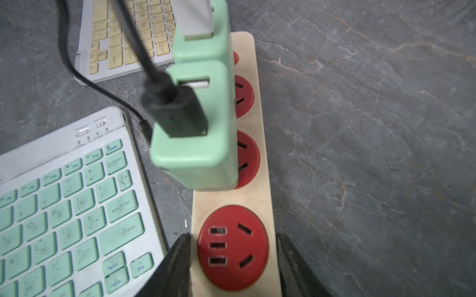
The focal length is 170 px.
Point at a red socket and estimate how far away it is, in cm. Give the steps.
Pixel: (233, 247)
Edges: (197, 249), (268, 246)
Size in pixels = √((268 - 197)² + (249 - 246)²) = 71 px
Physical size ≈ 3.6 cm
Distance from the camera = focal length · physical size / size in pixels = 170 · 3.6 / 71 = 8.6 cm
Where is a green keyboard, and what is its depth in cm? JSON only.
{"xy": [64, 206], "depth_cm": 12.4}
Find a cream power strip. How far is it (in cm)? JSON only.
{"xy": [255, 201], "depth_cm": 9.5}
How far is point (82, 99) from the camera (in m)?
0.166
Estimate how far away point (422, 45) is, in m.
0.168
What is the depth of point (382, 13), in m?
0.190
